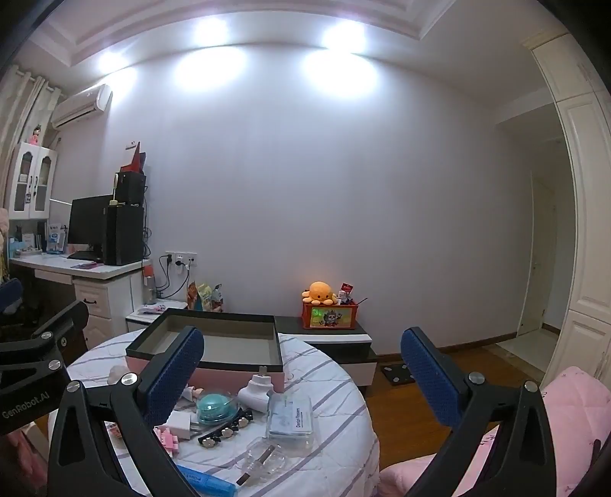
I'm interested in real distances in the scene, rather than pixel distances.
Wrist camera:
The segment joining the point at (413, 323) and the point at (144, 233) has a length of 218.7 centimeters.
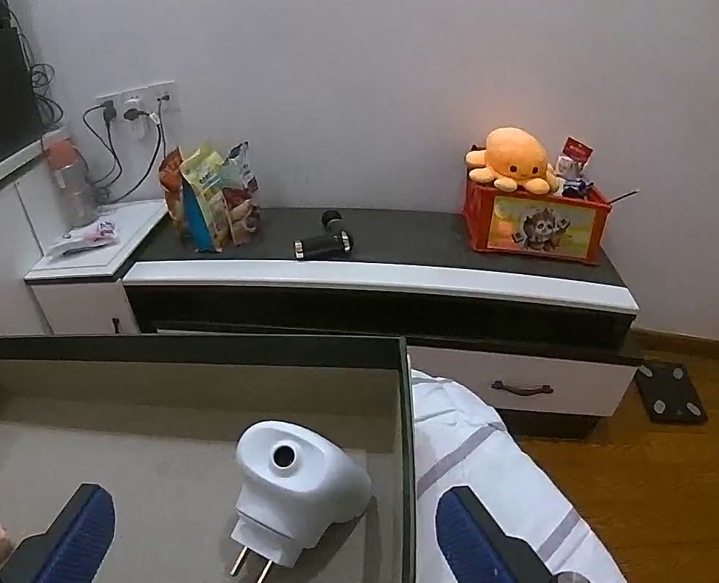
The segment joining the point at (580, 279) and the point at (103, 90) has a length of 130.3 centimeters.
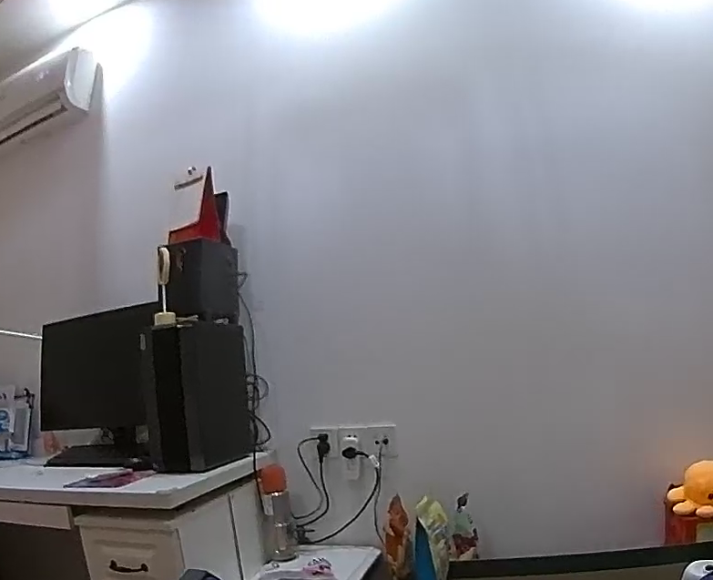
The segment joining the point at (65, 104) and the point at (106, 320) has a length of 97.1 centimeters.
